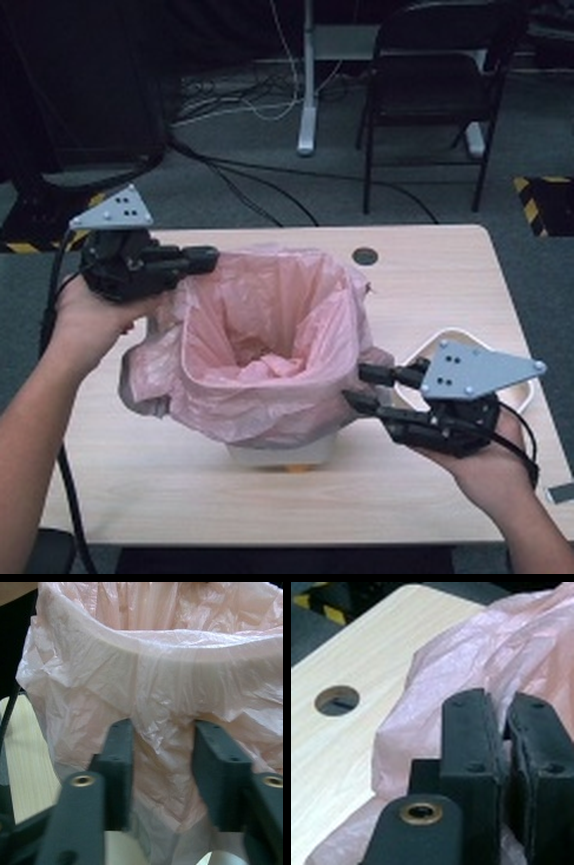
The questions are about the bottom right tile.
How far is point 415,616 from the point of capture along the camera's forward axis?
682mm

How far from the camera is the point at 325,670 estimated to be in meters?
0.609

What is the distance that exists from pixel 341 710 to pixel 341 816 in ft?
0.459

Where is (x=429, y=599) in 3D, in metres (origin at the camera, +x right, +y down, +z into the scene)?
(-0.004, -0.173, 0.709)

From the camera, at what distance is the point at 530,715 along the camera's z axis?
0.326ft

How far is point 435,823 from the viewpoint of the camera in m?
0.070

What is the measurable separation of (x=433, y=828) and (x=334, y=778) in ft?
1.433

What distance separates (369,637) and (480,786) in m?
0.590

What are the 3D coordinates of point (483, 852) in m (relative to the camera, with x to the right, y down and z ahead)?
(0.008, 0.020, 0.081)

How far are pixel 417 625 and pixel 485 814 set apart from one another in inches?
23.80

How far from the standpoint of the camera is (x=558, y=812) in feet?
0.260

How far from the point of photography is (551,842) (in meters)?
0.081

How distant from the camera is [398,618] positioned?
0.681 m

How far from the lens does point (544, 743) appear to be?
3.48 inches

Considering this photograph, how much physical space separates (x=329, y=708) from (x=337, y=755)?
0.072 metres

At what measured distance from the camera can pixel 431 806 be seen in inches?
2.89

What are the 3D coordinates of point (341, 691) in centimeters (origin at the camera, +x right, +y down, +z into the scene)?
(-10.2, -3.6, 58.2)
